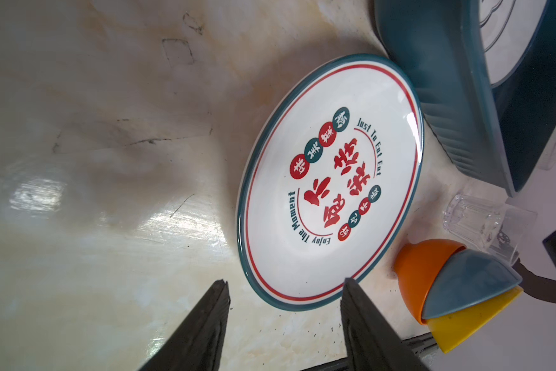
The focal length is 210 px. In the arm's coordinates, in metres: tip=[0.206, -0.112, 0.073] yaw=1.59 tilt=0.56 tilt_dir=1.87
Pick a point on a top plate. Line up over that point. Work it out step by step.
Top plate: pixel (331, 174)
Going straight down, the gripper lands at: (243, 242)
Offset right in the picture ≈ 0.086 m
Offset up in the picture ≈ 0.020 m
Picture right, in the arm's axes = (cos(yaw), sin(yaw)) = (cos(1.59), sin(1.59)) = (-0.019, 1.000)
Picture up, in the arm's axes = (-sin(yaw), cos(yaw)) = (-1.000, -0.019)
Move = offset right * picture right + offset up * picture up = 0.086 * (-0.019, 1.000) + 0.020 * (-1.000, -0.019) = (-0.022, 0.086) m
New position = tip + move = (0.206, -0.112) + (-0.022, 0.086) = (0.184, -0.026) m
Length of the move = sqrt((-0.022)^2 + 0.086^2) = 0.089 m
Lined up before moving (within 0.02 m)? 0.089 >= 0.02, so no
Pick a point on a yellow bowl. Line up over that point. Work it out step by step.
Yellow bowl: pixel (451, 327)
Going straight down, the gripper lands at: (243, 242)
Offset right in the picture ≈ 0.206 m
Offset up in the picture ≈ -0.144 m
Picture right, in the arm's axes = (cos(yaw), sin(yaw)) = (cos(1.59), sin(1.59)) = (-0.019, 1.000)
Picture up, in the arm's axes = (-sin(yaw), cos(yaw)) = (-1.000, -0.019)
Move = offset right * picture right + offset up * picture up = 0.206 * (-0.019, 1.000) + (-0.144) * (-1.000, -0.019) = (0.140, 0.209) m
New position = tip + move = (0.206, -0.112) + (0.140, 0.209) = (0.346, 0.097) m
Length of the move = sqrt(0.140^2 + 0.209^2) = 0.252 m
Lined up before moving (within 0.02 m)? 0.252 >= 0.02, so no
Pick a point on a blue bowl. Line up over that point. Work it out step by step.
Blue bowl: pixel (474, 277)
Going straight down, the gripper lands at: (243, 242)
Offset right in the picture ≈ 0.234 m
Offset up in the picture ≈ -0.095 m
Picture right, in the arm's axes = (cos(yaw), sin(yaw)) = (cos(1.59), sin(1.59)) = (-0.019, 1.000)
Picture up, in the arm's axes = (-sin(yaw), cos(yaw)) = (-1.000, -0.019)
Move = offset right * picture right + offset up * picture up = 0.234 * (-0.019, 1.000) + (-0.095) * (-1.000, -0.019) = (0.091, 0.236) m
New position = tip + move = (0.206, -0.112) + (0.091, 0.236) = (0.297, 0.124) m
Length of the move = sqrt(0.091^2 + 0.236^2) = 0.253 m
Lined up before moving (within 0.02 m)? 0.253 >= 0.02, so no
